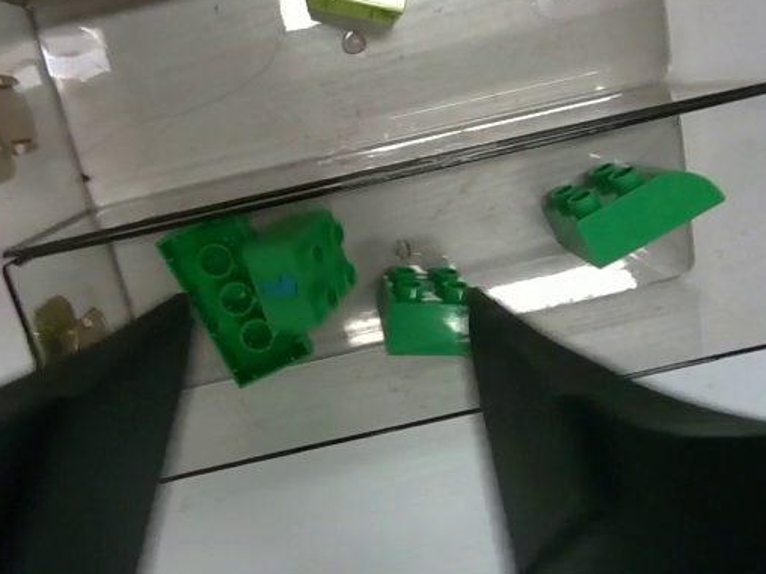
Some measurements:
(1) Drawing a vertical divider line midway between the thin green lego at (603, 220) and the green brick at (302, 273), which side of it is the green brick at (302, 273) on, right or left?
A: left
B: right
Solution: A
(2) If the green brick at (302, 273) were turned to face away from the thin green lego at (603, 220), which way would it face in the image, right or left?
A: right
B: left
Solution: B
